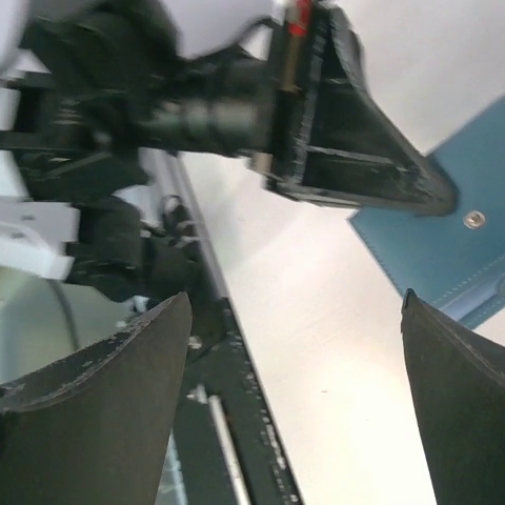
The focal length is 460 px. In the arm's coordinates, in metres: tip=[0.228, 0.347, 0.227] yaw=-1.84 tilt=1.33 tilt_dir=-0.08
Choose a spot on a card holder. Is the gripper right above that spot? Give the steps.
Card holder: pixel (477, 258)
Going straight down, the gripper lands at: (486, 369)
Error right in the image ≈ 0.034 m
Error up in the image ≈ 0.037 m
Image right, in the arm's axes = (cos(yaw), sin(yaw)) = (cos(-1.84), sin(-1.84)) = (-0.266, -0.964)
Image up, in the arm's axes = (-sin(yaw), cos(yaw)) = (0.964, -0.266)
Move = error right * image right + error up * image up = 0.034 * (-0.266, -0.964) + 0.037 * (0.964, -0.266) = (0.027, -0.043) m
Target = tip + move = (0.228, 0.347) + (0.027, -0.043) = (0.255, 0.304) m
Distance to move = sqrt(0.027^2 + (-0.043)^2) = 0.051 m
Lined up (within 0.02 m)? 0.051 >= 0.02, so no
